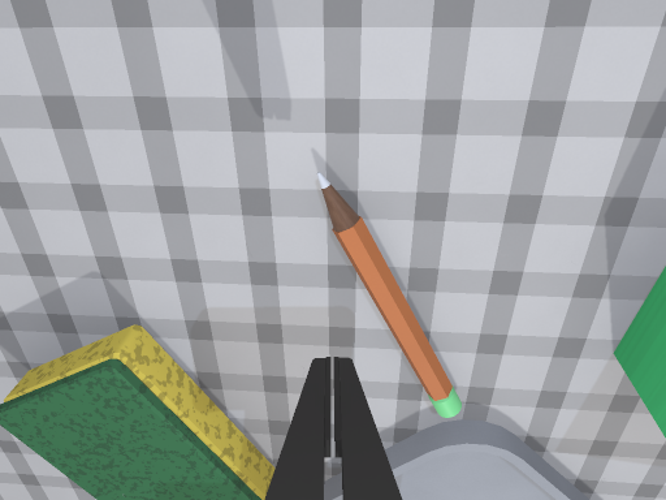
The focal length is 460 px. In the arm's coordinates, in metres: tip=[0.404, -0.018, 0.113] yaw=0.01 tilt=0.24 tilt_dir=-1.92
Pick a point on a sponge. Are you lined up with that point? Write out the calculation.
Sponge: at (133, 426)
Going straight down, the gripper lands at: (343, 259)
Error right in the image ~ -0.082 m
Error up in the image ~ -0.065 m
Image right, in the arm's axes = (cos(yaw), sin(yaw)) = (cos(0.01), sin(0.01)) = (1.000, 0.010)
Image up, in the arm's axes = (-sin(yaw), cos(yaw)) = (-0.010, 1.000)
Move = error right * image right + error up * image up = -0.082 * (1.000, 0.010) + (-0.065) * (-0.010, 1.000) = (-0.081, -0.066) m
Goal = tip + move = (0.404, -0.018) + (-0.081, -0.066) = (0.323, -0.084) m
Distance to move = sqrt((-0.081)**2 + (-0.066)**2) = 0.104 m
Lined up (within 0.02 m)? 0.104 >= 0.02, so no
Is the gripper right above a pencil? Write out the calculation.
Pencil: at (389, 300)
Going straight down, the gripper lands at: (343, 259)
Error right in the image ~ 0.016 m
Error up in the image ~ -0.009 m
Image right, in the arm's axes = (cos(yaw), sin(yaw)) = (cos(0.01), sin(0.01)) = (1.000, 0.010)
Image up, in the arm's axes = (-sin(yaw), cos(yaw)) = (-0.010, 1.000)
Move = error right * image right + error up * image up = 0.016 * (1.000, 0.010) + (-0.009) * (-0.010, 1.000) = (0.016, -0.009) m
Goal = tip + move = (0.404, -0.018) + (0.016, -0.009) = (0.420, -0.027) m
Distance to move = sqrt(0.016**2 + (-0.009)**2) = 0.018 m
Lined up (within 0.02 m)? 0.018 < 0.02, so yes
